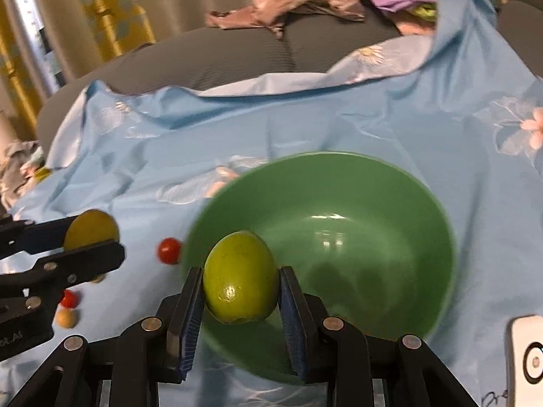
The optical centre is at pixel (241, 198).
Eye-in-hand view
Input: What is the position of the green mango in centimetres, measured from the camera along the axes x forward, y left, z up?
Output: (9.9, 0.0, -3.0)
